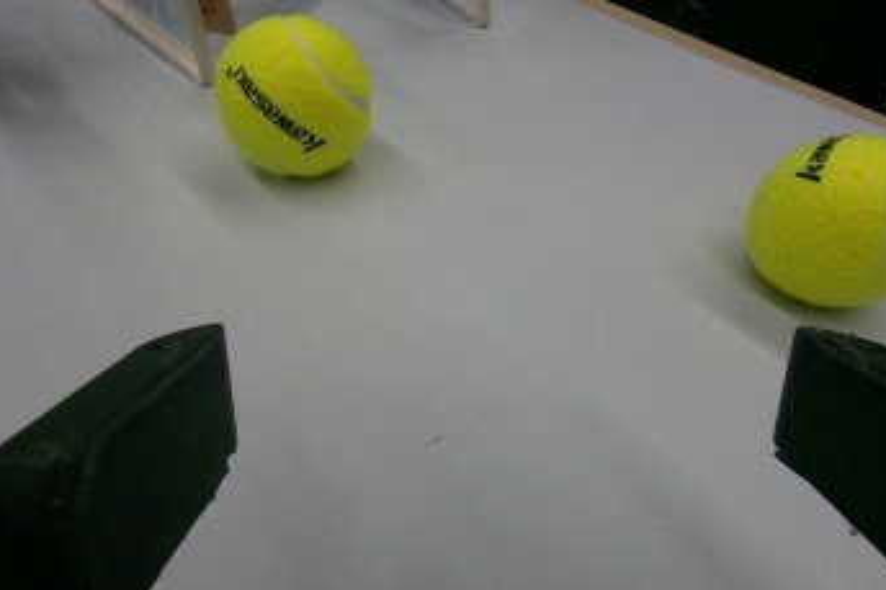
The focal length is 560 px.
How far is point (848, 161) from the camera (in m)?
0.197
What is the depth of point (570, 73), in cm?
38.1
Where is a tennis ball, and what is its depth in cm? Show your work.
Pixel: (848, 230)
Edges: (849, 137), (849, 305)
Apparent span = 305 - 137 = 168 px
Real span ≈ 6.1 cm
Depth = focal length * real span / apparent span = 560 * 6.1 / 168 = 20.3 cm
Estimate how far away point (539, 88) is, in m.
0.359
